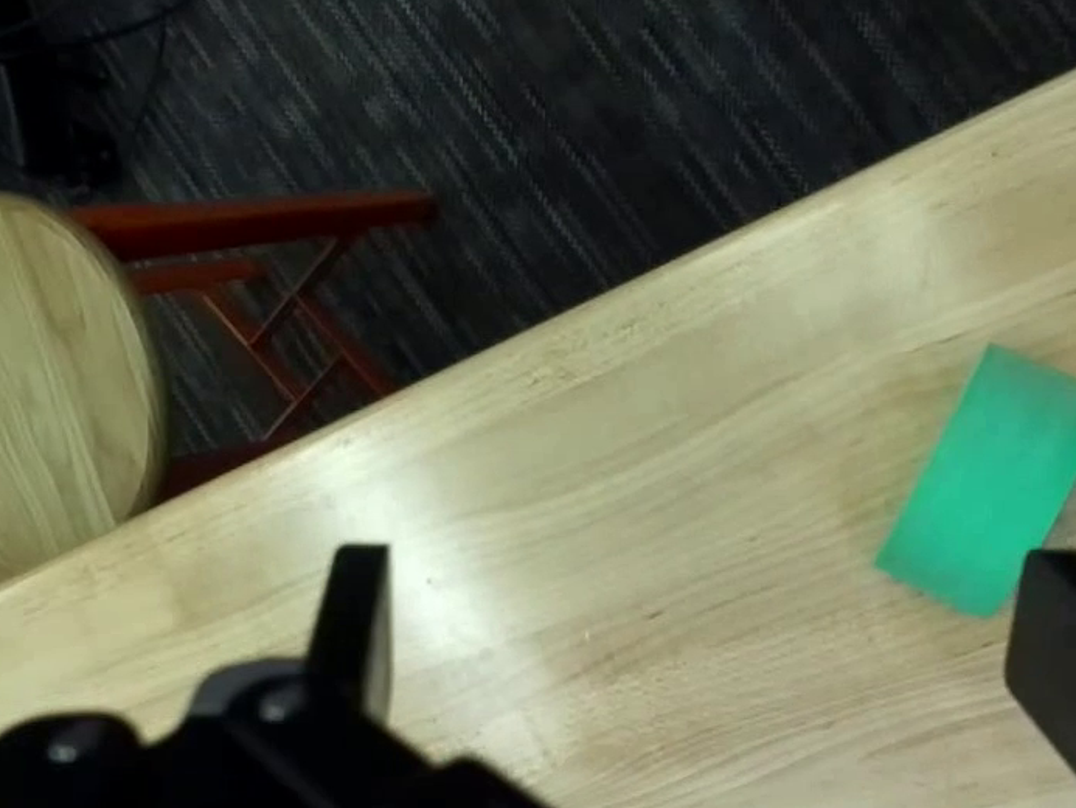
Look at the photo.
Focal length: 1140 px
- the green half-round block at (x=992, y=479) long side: 8cm
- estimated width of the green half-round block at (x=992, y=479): 4cm
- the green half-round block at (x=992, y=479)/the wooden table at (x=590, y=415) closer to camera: the green half-round block
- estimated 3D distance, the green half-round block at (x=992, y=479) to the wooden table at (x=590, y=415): 14cm
